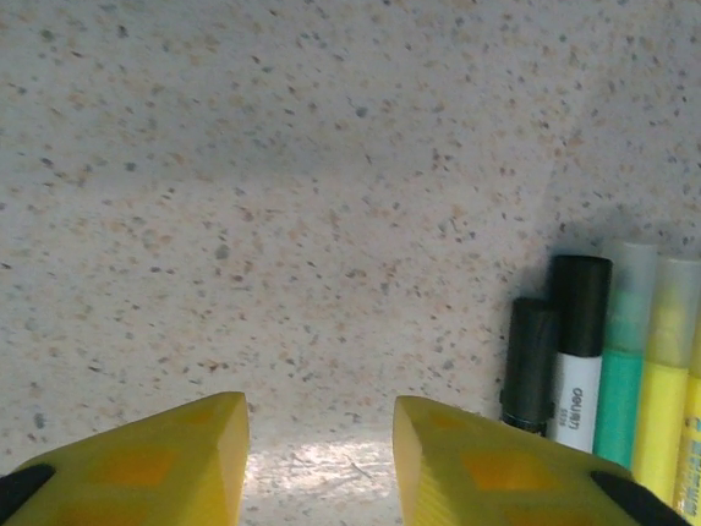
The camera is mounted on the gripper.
Would a 3.5 cm slot accommodate the black pen cap at x=580, y=277 widthwise?
a) No
b) Yes
Answer:
b) Yes
What's the biggest dimension of the black pen cap at x=580, y=277?
a) 0.3 cm
b) 1.5 cm
c) 3.2 cm
d) 0.7 cm
Answer:
c) 3.2 cm
Determine the distance from the black pen cap at x=580, y=277 to the translucent green marker at x=633, y=261. I need it in cm.
Answer:
1.9 cm
Looking at this photo, what's the depth of the translucent green marker?
a) 9.1 cm
b) 5.6 cm
c) 3.4 cm
d) 15.0 cm
Answer:
d) 15.0 cm
